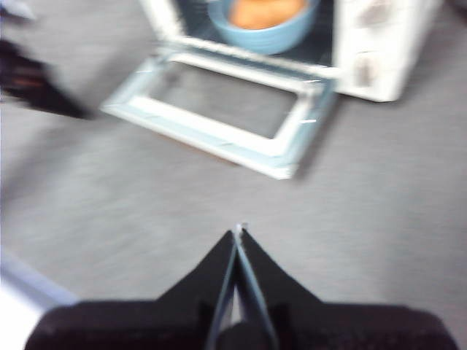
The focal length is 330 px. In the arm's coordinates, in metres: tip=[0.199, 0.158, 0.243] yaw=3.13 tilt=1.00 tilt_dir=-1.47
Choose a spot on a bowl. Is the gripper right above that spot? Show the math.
Bowl: pixel (267, 36)
Spot straight below the gripper: (274, 337)
Offset right in the picture ≈ 0.016 m, ignoring height (the point only appears left of the landing spot because of the viewpoint)
Offset up in the picture ≈ 0.280 m
Picture right, in the arm's axes = (cos(yaw), sin(yaw)) = (cos(3.13), sin(3.13)) = (-1.000, 0.012)
Picture up, in the arm's axes = (-sin(yaw), cos(yaw)) = (-0.012, -1.000)
Move = offset right · picture right + offset up · picture up = 0.016 · (-1.000, 0.012) + 0.280 · (-0.012, -1.000) = (-0.019, -0.280) m
Target = tip + move = (0.199, 0.158) + (-0.019, -0.280) = (0.180, -0.122) m
Length of the move = √((-0.019)² + (-0.280)²) = 0.281 m
Lined up (within 0.02 m)? 0.281 ≥ 0.02, so no
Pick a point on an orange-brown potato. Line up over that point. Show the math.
Orange-brown potato: pixel (267, 11)
Spot straight below the gripper: (274, 337)
Offset right in the picture ≈ 0.017 m, ignoring height (the point only appears left of the landing spot because of the viewpoint)
Offset up in the picture ≈ 0.305 m
Picture right, in the arm's axes = (cos(yaw), sin(yaw)) = (cos(3.13), sin(3.13)) = (-1.000, 0.012)
Picture up, in the arm's axes = (-sin(yaw), cos(yaw)) = (-0.012, -1.000)
Move = offset right · picture right + offset up · picture up = 0.017 · (-1.000, 0.012) + 0.305 · (-0.012, -1.000) = (-0.021, -0.305) m
Target = tip + move = (0.199, 0.158) + (-0.021, -0.305) = (0.178, -0.147) m
Length of the move = √((-0.021)² + (-0.305)²) = 0.306 m
Lined up already (within 0.02 m)? 0.306 ≥ 0.02, so no
